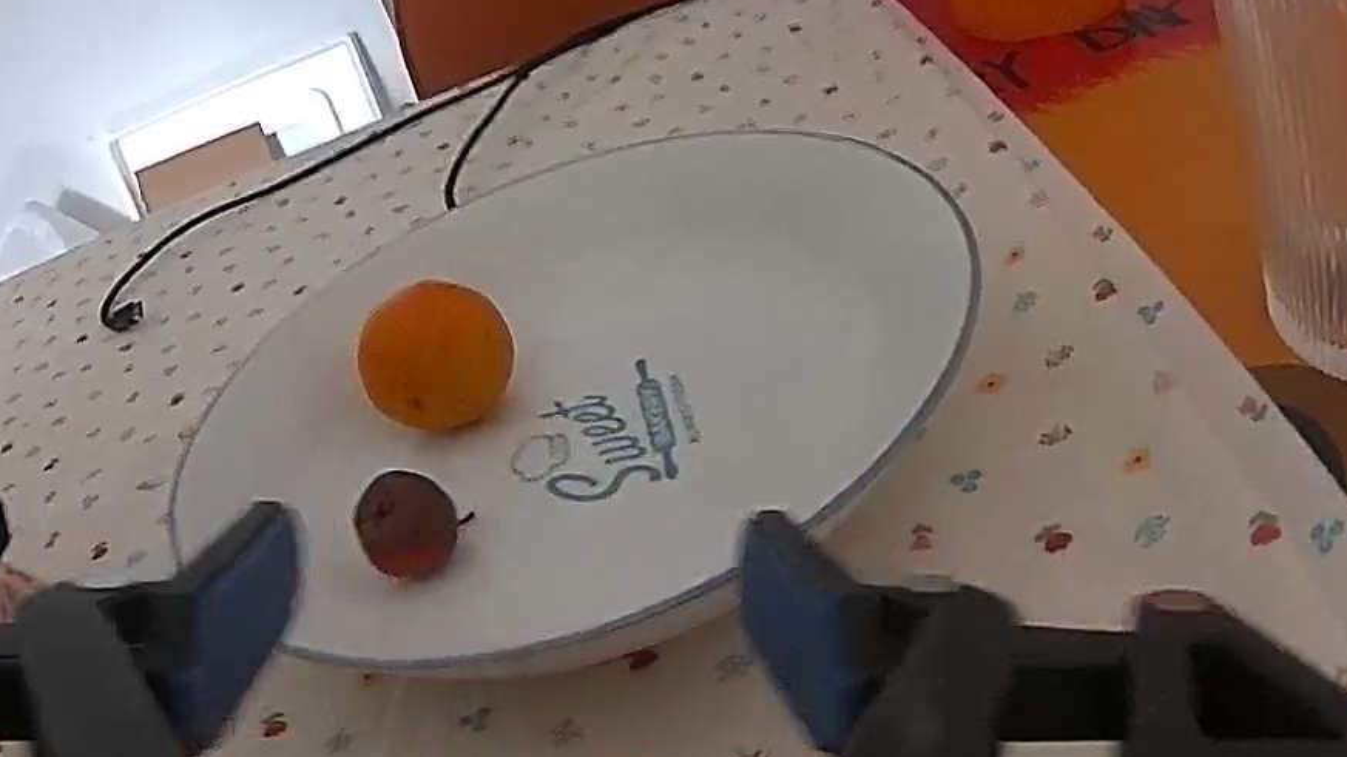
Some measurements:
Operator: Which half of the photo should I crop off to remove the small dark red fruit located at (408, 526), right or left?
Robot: left
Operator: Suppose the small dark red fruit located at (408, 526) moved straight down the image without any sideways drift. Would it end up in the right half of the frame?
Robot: no
